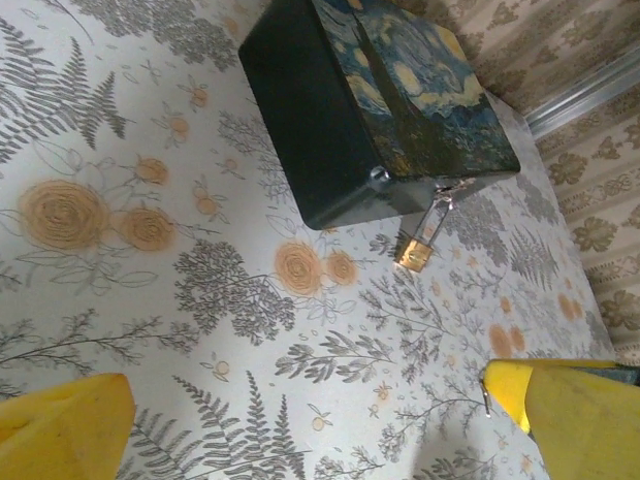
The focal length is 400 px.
- Distance of the small brass padlock near [417, 250] from camera < 20 cm?
- no
- farther from camera: the spot at pixel [382, 137] or the spot at pixel [262, 169]?
- The spot at pixel [262, 169] is the farther one.
- Tell me the distance from the camera to the dark painted box near [380, 98]. (Unit: cm)
- 28.3 cm or so.
- Work out whether the spot at pixel [505, 118] or the spot at pixel [305, 226] is the more distant one.
- That would be the spot at pixel [505, 118].
- How far is the dark painted box near [380, 98] to the small brass padlock near [417, 250] (cm)?
- I'd say 13.7 cm.
- Tell me the distance from the camera to the spot at pixel [118, 97]. (Unit: cm)
- Depth: 25.2 cm.
